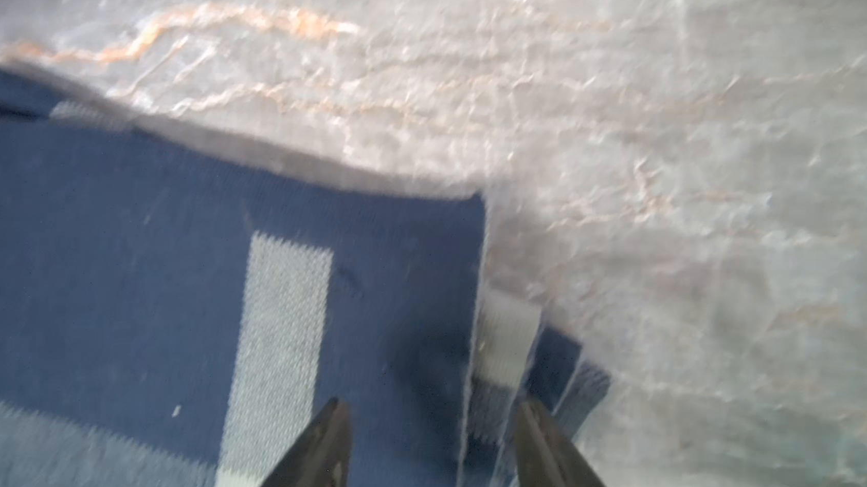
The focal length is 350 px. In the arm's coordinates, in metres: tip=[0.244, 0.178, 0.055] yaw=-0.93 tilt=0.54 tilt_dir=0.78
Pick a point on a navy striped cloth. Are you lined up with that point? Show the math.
Navy striped cloth: at (167, 294)
Spot straight below the gripper: (434, 382)
Gap right in the image ~ -0.104 m
Gap up in the image ~ 0.029 m
Image right, in the arm's axes = (cos(yaw), sin(yaw)) = (cos(-0.93), sin(-0.93)) = (0.598, -0.802)
Image up, in the arm's axes = (-sin(yaw), cos(yaw)) = (0.802, 0.598)
Move = gap right * image right + gap up * image up = -0.104 * (0.598, -0.802) + 0.029 * (0.802, 0.598) = (-0.039, 0.101) m
Goal = tip + move = (0.244, 0.178) + (-0.039, 0.101) = (0.205, 0.279) m
Length of the move = sqrt((-0.039)**2 + 0.101**2) = 0.108 m
Lined up (within 0.02 m)? 0.108 >= 0.02, so no
